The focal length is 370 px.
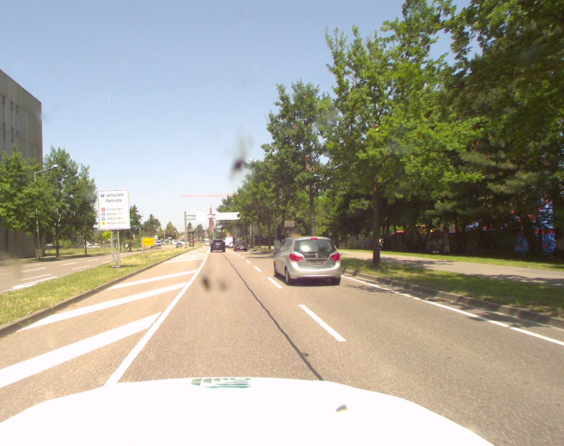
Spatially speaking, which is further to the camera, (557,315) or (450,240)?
(450,240)

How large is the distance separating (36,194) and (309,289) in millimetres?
32308

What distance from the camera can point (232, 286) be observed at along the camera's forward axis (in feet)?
37.9

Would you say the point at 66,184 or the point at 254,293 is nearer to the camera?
the point at 254,293

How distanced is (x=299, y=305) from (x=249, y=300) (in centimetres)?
133

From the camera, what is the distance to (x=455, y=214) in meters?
29.1

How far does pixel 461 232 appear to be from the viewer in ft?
106

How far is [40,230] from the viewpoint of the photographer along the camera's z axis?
4236cm

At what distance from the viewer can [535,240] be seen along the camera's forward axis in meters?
25.7

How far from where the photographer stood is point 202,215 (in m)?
68.9

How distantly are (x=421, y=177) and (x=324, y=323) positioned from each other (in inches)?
416

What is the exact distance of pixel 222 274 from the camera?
15535 millimetres

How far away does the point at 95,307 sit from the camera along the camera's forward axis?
302 inches

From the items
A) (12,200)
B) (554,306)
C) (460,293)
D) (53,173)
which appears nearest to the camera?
(554,306)

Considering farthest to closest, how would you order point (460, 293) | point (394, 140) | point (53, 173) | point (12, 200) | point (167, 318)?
point (53, 173) → point (12, 200) → point (394, 140) → point (460, 293) → point (167, 318)

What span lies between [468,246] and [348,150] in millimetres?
18991

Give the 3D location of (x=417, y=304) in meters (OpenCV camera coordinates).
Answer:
(2.86, 1.77, 8.79)

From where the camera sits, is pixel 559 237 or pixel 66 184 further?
pixel 66 184

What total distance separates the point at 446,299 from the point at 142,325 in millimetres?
6996

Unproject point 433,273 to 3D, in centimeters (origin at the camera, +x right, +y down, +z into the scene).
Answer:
(511, 178, 1419)

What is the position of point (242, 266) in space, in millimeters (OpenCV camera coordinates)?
(-2224, 2329, 19744)

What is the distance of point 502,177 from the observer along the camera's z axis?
22609 mm

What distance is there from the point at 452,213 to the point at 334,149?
50.4ft
